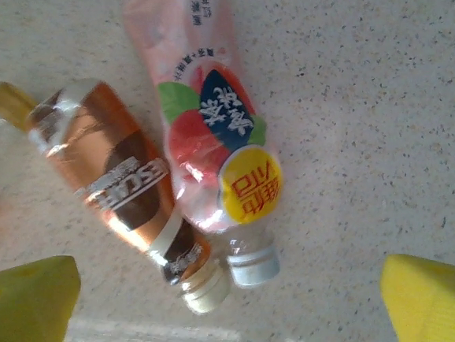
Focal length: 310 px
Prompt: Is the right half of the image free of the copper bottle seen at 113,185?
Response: Yes

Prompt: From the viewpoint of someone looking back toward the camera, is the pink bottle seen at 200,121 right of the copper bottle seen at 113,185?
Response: No

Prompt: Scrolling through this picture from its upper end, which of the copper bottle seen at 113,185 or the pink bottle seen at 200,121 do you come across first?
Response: The pink bottle

